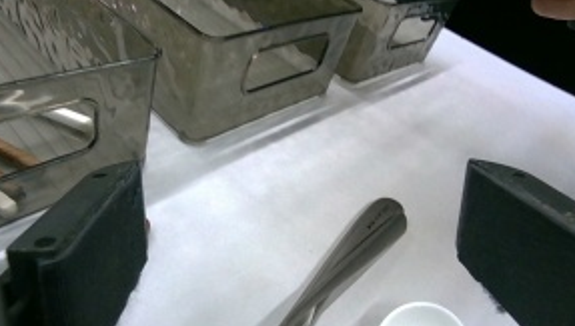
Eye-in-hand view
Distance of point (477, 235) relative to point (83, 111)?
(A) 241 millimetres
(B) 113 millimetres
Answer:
A
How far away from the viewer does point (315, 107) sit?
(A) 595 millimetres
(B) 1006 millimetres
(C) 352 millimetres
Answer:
C
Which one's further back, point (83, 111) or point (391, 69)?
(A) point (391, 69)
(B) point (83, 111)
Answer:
A
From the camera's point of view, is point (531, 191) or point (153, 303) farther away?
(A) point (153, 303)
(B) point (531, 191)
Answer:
A
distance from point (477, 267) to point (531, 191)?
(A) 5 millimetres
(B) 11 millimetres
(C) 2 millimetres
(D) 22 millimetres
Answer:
D
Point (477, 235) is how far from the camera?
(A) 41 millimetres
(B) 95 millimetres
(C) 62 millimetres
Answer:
B
